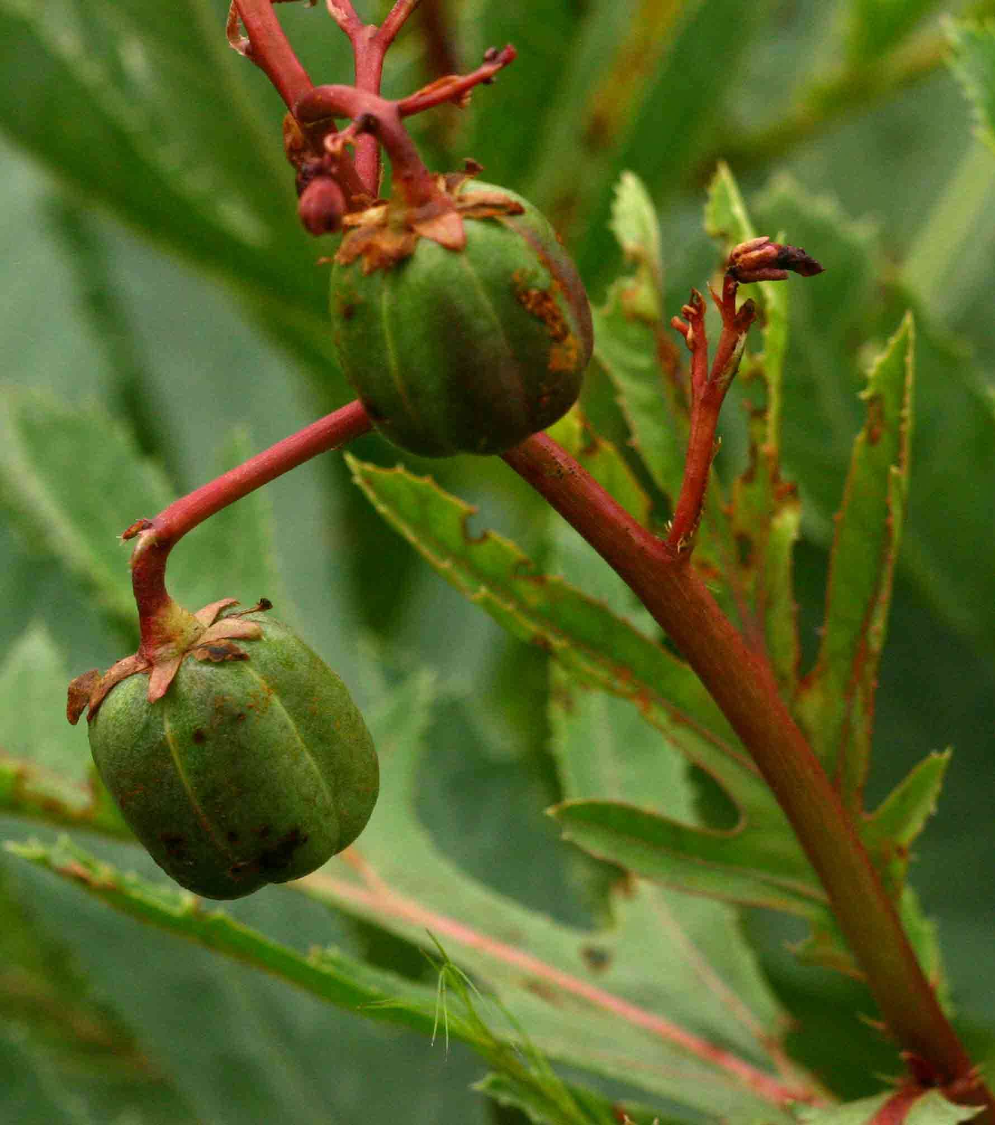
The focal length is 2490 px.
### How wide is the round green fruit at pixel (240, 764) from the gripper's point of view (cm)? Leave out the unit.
1.2

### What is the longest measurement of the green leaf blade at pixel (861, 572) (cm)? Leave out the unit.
2.5

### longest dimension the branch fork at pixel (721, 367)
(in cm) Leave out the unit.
1.4

